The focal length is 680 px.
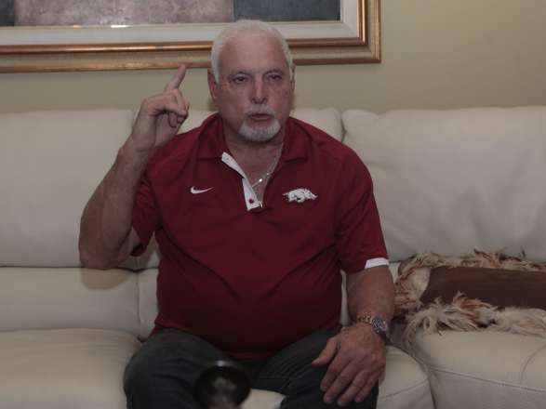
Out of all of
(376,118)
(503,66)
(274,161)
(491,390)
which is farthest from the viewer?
(503,66)

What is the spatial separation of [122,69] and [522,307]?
5.26 feet

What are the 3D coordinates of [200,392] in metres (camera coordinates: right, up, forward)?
(-0.07, -0.18, 0.65)

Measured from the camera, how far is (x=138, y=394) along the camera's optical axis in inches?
56.6

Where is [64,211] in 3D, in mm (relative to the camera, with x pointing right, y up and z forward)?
(-624, -21, 2028)

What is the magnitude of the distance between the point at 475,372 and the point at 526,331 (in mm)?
242

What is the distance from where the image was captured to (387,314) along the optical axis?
5.37 feet

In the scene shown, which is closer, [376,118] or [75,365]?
[75,365]

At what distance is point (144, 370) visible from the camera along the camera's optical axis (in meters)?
1.45

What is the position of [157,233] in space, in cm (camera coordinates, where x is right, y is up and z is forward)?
(-31, -8, 181)

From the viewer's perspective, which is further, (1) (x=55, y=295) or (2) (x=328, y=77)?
(2) (x=328, y=77)

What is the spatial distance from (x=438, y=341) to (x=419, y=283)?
0.30 metres

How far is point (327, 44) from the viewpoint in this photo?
2.58 m

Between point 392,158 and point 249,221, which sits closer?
point 249,221

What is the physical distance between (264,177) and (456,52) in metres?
1.24

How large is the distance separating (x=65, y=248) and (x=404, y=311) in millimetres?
1005

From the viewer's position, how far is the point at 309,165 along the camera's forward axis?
5.91 feet

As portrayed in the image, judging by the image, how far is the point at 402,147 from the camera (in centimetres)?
214

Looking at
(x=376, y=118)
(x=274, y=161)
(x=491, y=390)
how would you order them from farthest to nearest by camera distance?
(x=376, y=118)
(x=274, y=161)
(x=491, y=390)

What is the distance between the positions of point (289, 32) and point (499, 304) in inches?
50.7

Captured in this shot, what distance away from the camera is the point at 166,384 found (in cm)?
142

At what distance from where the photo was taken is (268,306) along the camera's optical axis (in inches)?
65.3

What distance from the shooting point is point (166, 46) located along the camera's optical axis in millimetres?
2508
